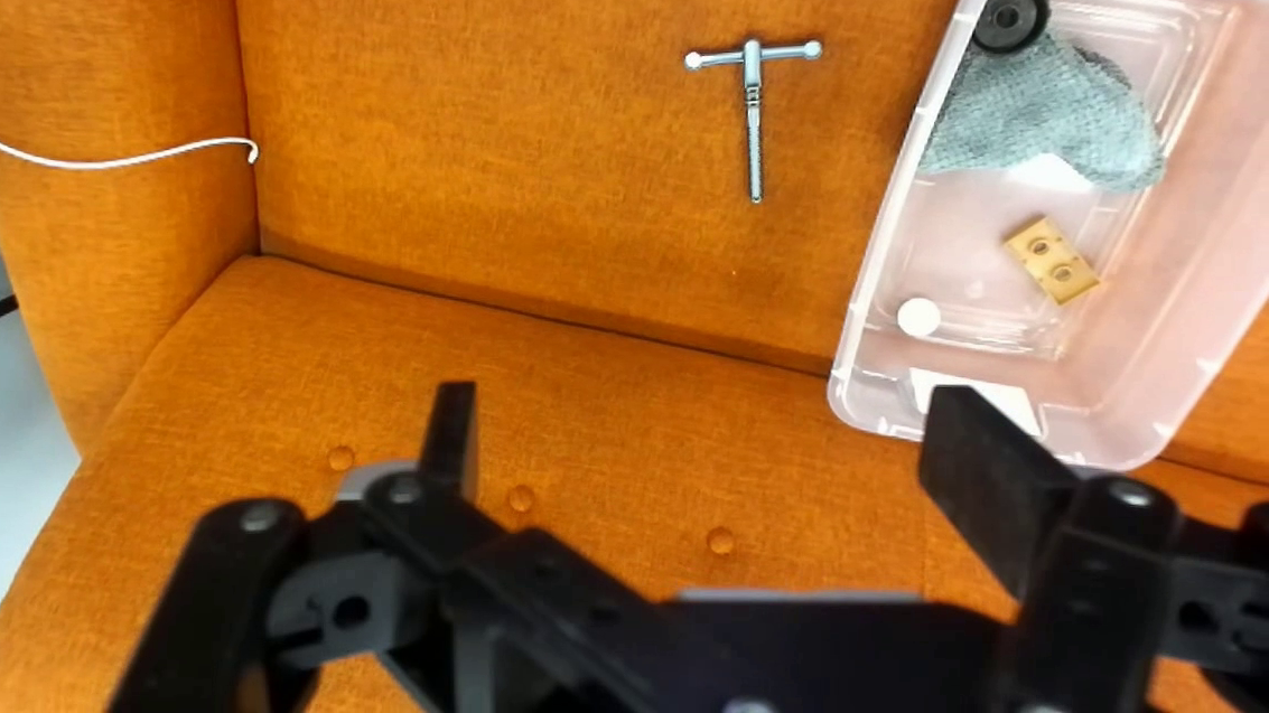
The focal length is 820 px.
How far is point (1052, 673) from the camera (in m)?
0.075
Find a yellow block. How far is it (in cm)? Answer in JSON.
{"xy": [1053, 259], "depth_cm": 73.9}
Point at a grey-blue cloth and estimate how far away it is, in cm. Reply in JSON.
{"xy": [1057, 120], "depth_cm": 63.9}
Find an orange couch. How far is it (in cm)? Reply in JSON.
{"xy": [507, 131], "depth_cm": 80.2}
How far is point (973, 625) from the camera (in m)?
0.093
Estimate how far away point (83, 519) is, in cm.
73.5
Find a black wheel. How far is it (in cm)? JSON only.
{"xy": [1008, 15], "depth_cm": 62.4}
